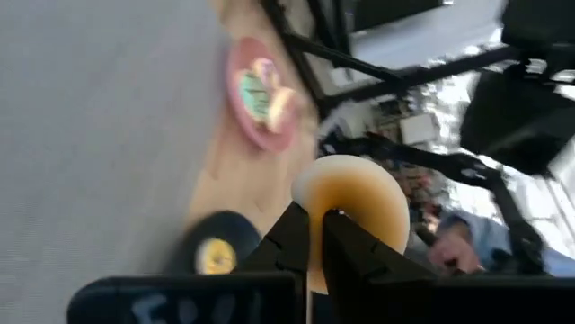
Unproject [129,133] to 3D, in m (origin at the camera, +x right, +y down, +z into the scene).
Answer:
(-0.167, -0.033, 0.302)

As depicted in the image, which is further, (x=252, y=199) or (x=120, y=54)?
(x=252, y=199)

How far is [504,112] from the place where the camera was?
18.4cm

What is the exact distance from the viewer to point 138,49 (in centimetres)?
33.9

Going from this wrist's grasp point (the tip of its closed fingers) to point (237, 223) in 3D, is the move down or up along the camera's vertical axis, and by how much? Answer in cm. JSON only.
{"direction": "down", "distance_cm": 6.1}

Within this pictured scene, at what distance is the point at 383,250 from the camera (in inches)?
2.74

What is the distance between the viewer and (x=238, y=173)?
457 mm

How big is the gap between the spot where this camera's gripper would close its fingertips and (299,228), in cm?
2.9

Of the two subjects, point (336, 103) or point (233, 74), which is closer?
point (233, 74)

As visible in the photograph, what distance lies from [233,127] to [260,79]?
10.7 cm

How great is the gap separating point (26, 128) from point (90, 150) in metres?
0.048

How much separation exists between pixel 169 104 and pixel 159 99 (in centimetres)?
1.5

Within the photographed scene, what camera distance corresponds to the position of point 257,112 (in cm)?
48.2

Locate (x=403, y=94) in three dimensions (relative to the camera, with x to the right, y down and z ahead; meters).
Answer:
(0.328, -0.204, 0.834)

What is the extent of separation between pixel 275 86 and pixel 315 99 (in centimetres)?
39.9

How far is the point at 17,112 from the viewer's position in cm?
22.0

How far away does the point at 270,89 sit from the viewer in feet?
1.735

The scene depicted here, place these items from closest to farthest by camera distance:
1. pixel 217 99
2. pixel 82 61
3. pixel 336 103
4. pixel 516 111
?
pixel 516 111 → pixel 82 61 → pixel 217 99 → pixel 336 103

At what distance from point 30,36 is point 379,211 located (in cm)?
30.9

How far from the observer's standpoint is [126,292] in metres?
0.035

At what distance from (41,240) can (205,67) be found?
314mm

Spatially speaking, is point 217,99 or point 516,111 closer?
point 516,111

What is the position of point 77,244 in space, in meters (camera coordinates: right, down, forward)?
(-0.173, 0.065, 0.235)

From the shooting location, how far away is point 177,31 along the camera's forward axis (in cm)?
40.8

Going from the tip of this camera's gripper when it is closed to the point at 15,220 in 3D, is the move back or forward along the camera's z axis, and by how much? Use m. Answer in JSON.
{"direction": "forward", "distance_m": 0.095}

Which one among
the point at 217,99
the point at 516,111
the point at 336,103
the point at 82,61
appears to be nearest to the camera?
the point at 516,111

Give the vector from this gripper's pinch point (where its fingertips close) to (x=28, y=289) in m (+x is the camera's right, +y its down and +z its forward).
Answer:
(-0.194, 0.068, 0.093)
